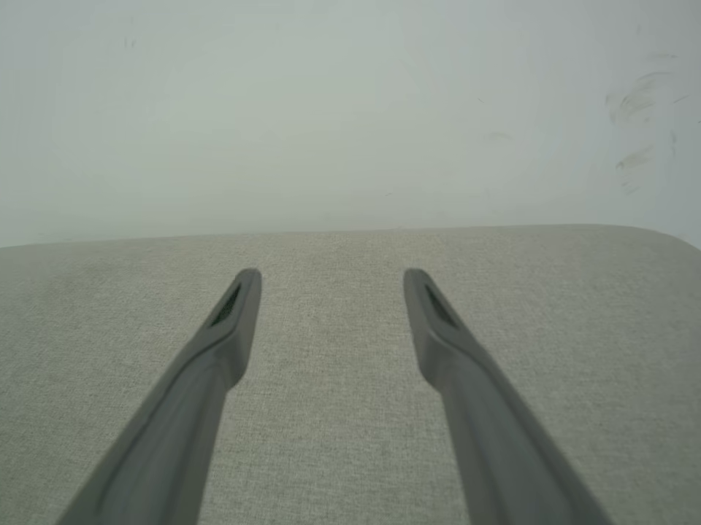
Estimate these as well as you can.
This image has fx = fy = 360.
depth excess of pixel <660, 304> over pixel <218, 496> = 11 centimeters
pixel <234, 186> ↔ pixel <387, 289> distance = 41 centimeters
pixel <234, 186> z-depth = 62 centimeters
camera range to pixel <387, 289> = 34 centimeters
camera-to-pixel <287, 446> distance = 22 centimeters
